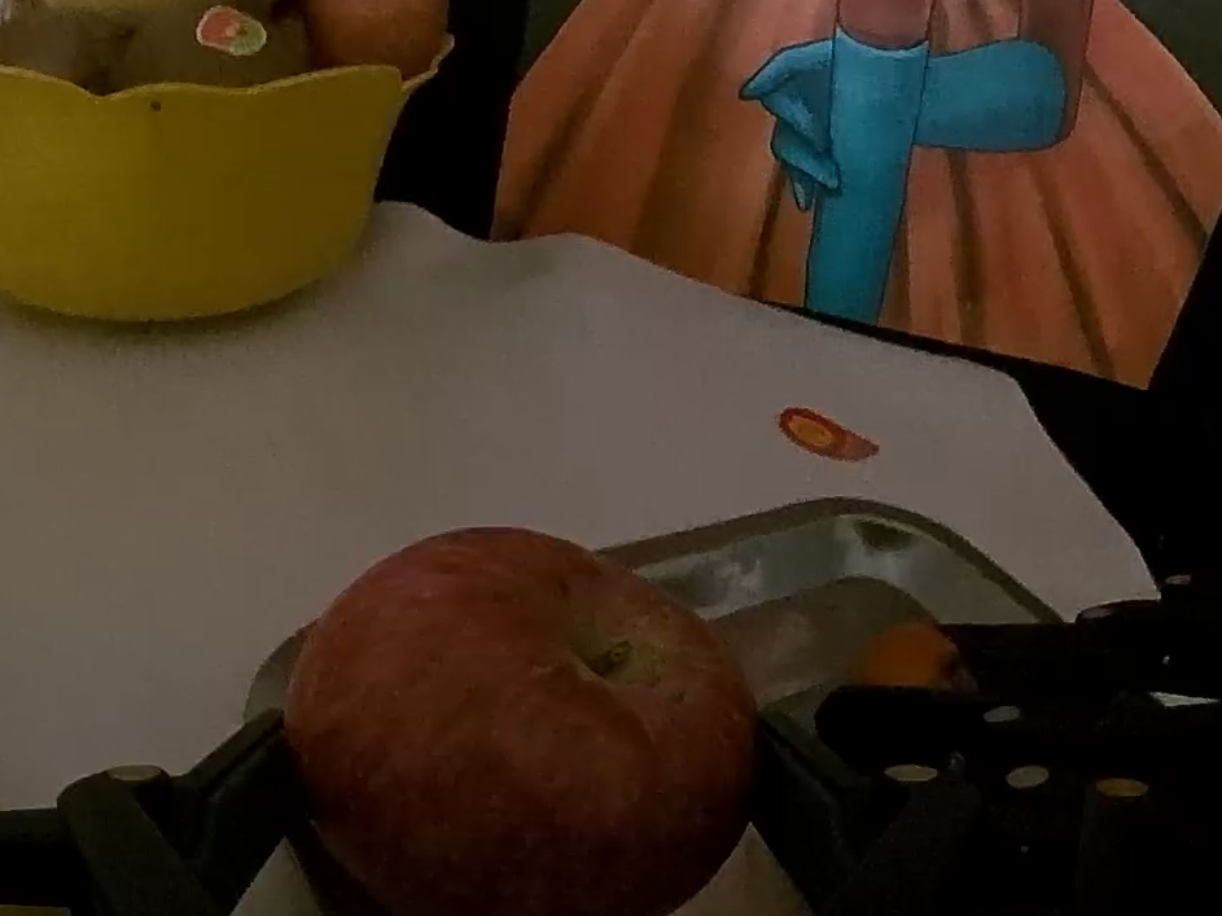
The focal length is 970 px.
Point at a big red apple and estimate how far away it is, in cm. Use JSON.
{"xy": [524, 739], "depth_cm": 11.5}
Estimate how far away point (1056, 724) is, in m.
0.144
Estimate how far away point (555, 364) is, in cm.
36.2
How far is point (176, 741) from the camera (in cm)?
18.7
